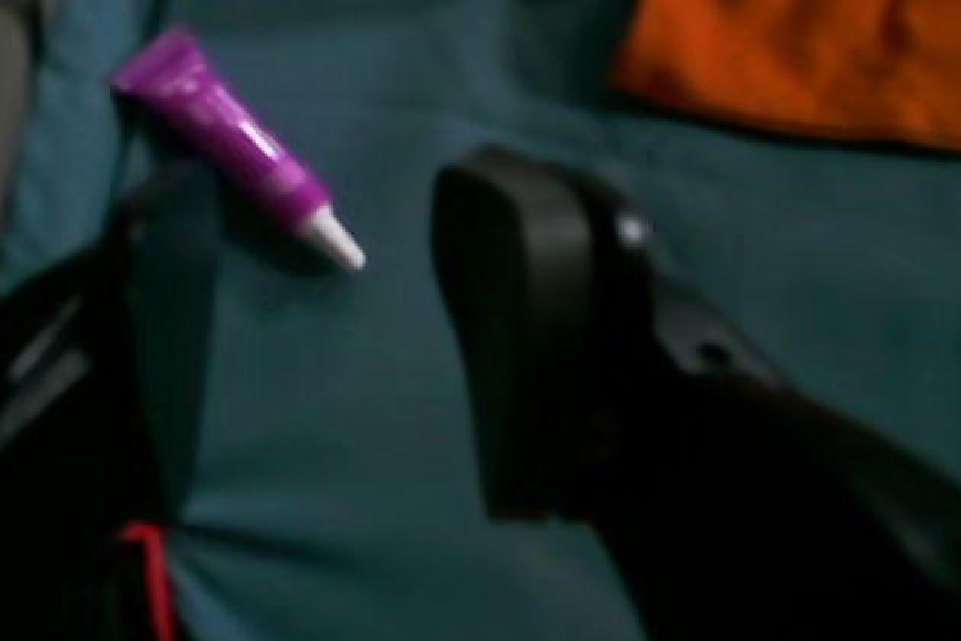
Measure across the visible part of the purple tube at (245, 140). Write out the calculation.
Real size ≈ 7.1 cm
Edges: (140, 52), (341, 221)
Apparent size = √((341 − 140)² + (221 − 52)²) = 263 px
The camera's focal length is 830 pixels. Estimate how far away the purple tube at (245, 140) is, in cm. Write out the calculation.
Distance from the camera = focal length × real size / apparent size = 830 × 7.1 / 263 = 22.4 cm
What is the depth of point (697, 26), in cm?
23.4
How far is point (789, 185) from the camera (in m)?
0.24
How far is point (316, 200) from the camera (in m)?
0.22
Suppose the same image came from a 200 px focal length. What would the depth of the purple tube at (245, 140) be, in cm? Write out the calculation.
Distance from the camera = focal length × real size / apparent size = 200 × 7.1 / 263 = 5.4 cm
